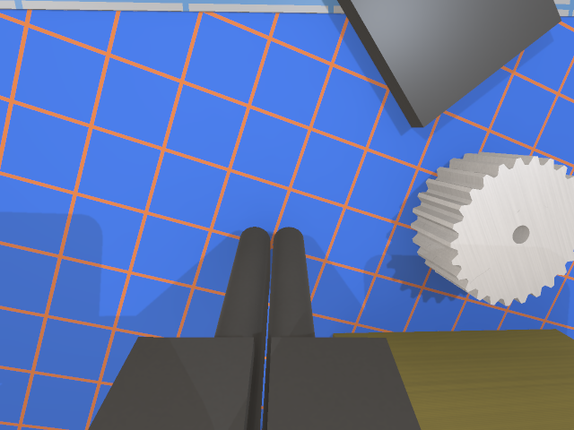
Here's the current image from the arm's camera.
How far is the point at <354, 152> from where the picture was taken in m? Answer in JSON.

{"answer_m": 0.114}

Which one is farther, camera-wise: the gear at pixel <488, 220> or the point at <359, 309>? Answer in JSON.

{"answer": "point at <359, 309>"}

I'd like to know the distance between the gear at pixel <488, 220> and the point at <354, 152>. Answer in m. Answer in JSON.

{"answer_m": 0.044}

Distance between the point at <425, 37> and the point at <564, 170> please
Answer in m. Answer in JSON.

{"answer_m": 0.056}

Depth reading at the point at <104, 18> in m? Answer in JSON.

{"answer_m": 0.093}

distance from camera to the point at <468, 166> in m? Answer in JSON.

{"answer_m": 0.112}

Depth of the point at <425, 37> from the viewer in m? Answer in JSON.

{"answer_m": 0.102}

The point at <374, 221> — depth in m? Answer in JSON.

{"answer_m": 0.121}

